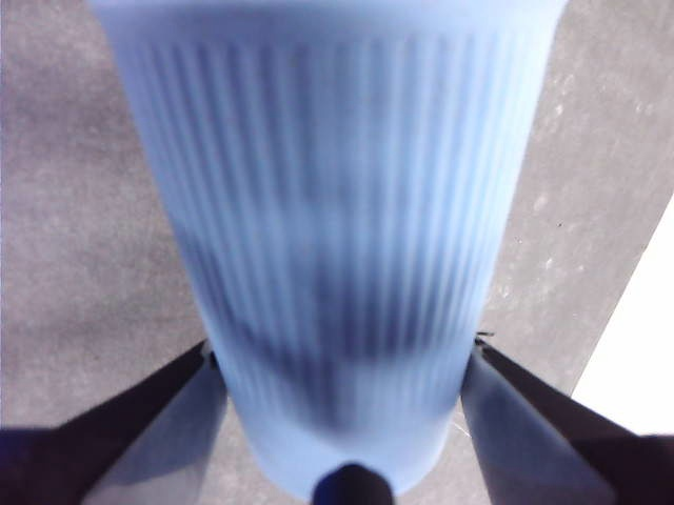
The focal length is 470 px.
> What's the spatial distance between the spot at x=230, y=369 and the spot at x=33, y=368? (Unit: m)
Looks like 0.122 m.
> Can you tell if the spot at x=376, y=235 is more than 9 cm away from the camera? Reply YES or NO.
NO
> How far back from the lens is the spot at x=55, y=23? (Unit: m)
About 0.134 m.
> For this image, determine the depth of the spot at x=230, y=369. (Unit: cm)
Its depth is about 9.7 cm.
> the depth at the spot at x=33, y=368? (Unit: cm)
Somewhere near 17.6 cm.
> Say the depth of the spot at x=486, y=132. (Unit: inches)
2.6 in from the camera.
